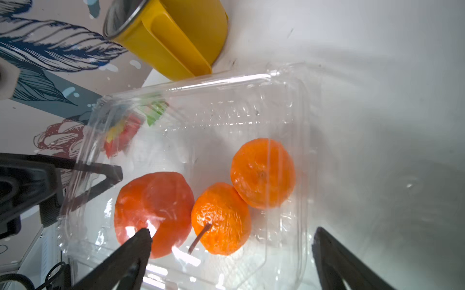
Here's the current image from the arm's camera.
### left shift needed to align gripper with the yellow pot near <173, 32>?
yes

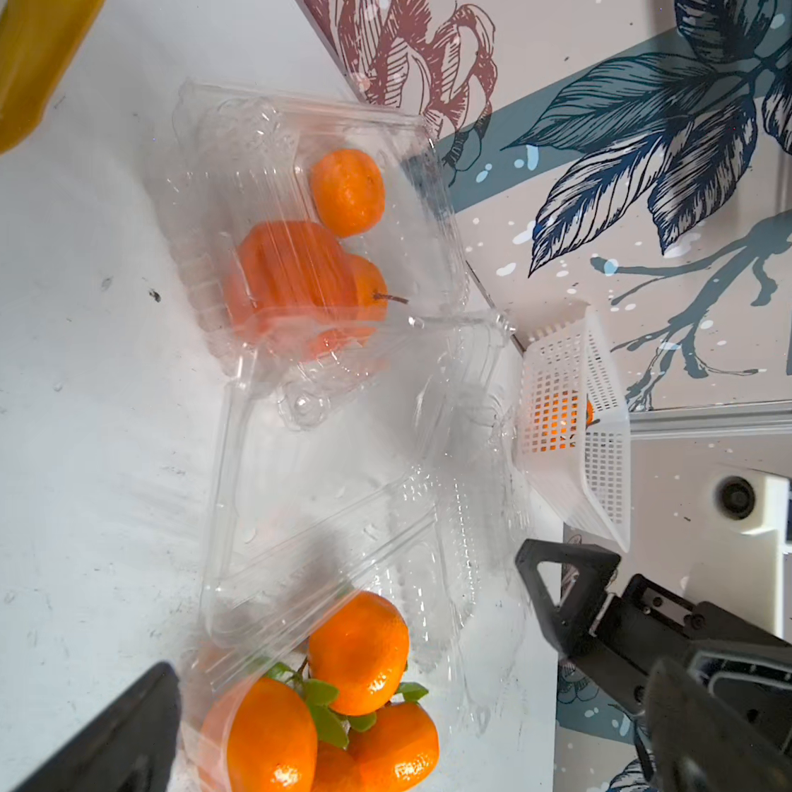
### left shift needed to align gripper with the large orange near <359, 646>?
yes

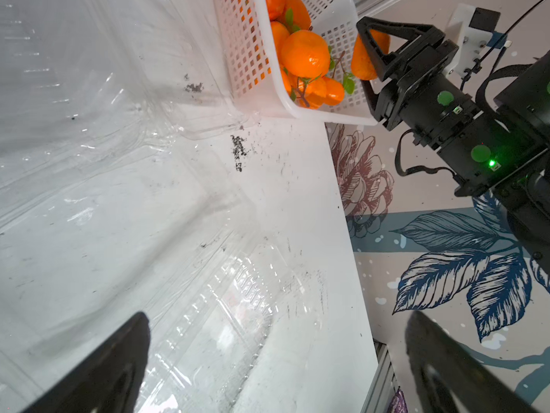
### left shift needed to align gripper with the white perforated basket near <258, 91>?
yes

